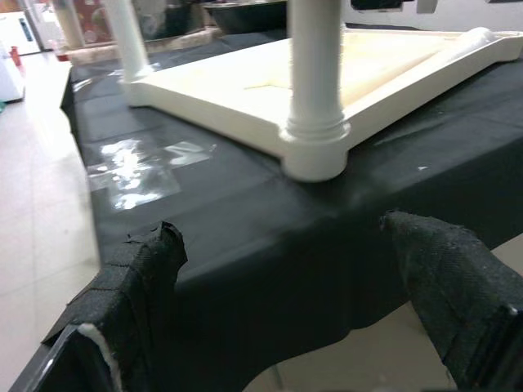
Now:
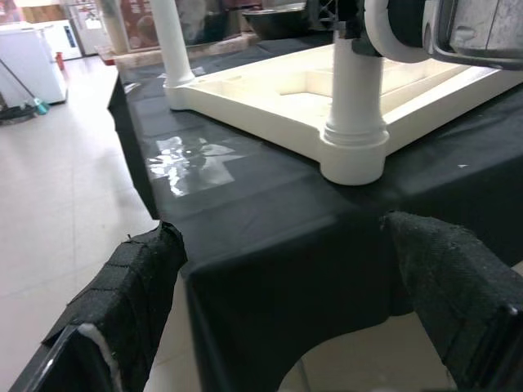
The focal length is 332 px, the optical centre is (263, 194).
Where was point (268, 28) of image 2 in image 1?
[232, 22]
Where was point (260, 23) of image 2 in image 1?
[223, 16]
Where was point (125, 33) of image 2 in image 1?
[79, 27]
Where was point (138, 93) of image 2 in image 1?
[88, 92]
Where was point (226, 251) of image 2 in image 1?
hidden
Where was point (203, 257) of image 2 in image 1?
hidden
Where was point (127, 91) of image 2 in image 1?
[75, 90]
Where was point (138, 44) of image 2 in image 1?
[94, 38]
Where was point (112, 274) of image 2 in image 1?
on the gripper
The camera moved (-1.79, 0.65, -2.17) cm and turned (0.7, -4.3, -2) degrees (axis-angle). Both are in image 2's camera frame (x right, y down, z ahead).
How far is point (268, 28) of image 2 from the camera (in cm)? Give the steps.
In image 1: (232, 22)
Lens distortion: small
Corrected for the turn = (232, 22) rotated by (-0.7, 4.3, 2) degrees = (263, 27)
Disparity in x = 263 - 268 = -5 px, too small to triangulate
Depth ≈ 101.8 cm
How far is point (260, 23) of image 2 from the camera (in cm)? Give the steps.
In image 1: (223, 16)
Lens distortion: small
Corrected for the turn = (223, 16) rotated by (-0.7, 4.3, 2) degrees = (254, 21)
Disparity in x = 254 - 260 = -6 px, too small to triangulate
Depth ≈ 102.1 cm
